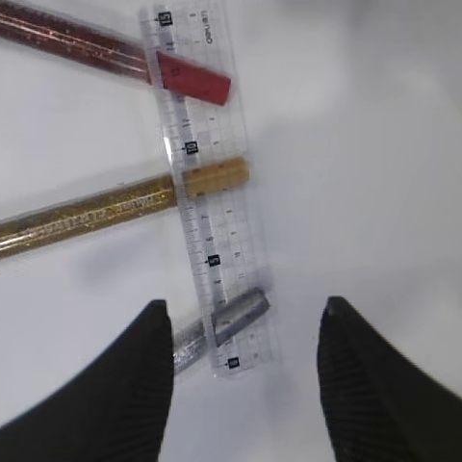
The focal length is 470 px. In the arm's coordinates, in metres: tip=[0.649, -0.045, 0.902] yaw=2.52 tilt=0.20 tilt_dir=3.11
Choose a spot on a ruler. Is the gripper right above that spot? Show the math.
Ruler: at (203, 134)
Going straight down, the gripper lands at: (204, 199)
Gap right in the picture: about 0.001 m
Gap up in the picture: about 0.029 m
Picture right, in the arm's axes = (cos(yaw), sin(yaw)) = (cos(2.52), sin(2.52)) = (-0.813, 0.582)
Picture up, in the arm's axes = (-sin(yaw), cos(yaw)) = (-0.582, -0.813)
Move = gap right * picture right + gap up * picture up = 0.001 * (-0.813, 0.582) + 0.029 * (-0.582, -0.813) = (-0.018, -0.023) m
Target = tip + move = (0.649, -0.045) + (-0.018, -0.023) = (0.631, -0.068) m
Distance to move = sqrt((-0.018)^2 + (-0.023)^2) = 0.029 m
Lined up (within 0.02 m)? 0.029 >= 0.02, so no
